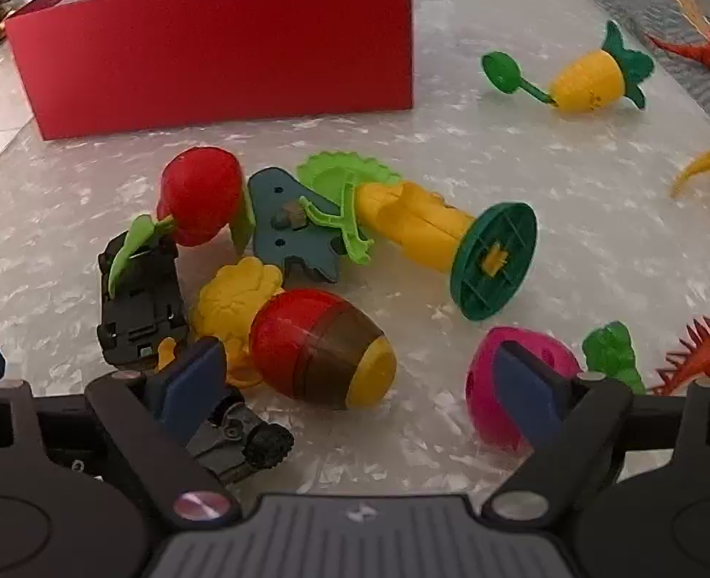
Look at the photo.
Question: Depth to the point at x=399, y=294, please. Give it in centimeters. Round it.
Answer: 25 cm

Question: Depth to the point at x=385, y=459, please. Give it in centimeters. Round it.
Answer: 20 cm

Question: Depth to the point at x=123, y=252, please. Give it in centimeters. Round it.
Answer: 23 cm

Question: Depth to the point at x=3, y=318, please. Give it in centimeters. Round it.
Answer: 25 cm

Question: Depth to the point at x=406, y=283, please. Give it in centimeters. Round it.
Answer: 26 cm

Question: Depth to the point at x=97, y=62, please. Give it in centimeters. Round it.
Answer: 33 cm

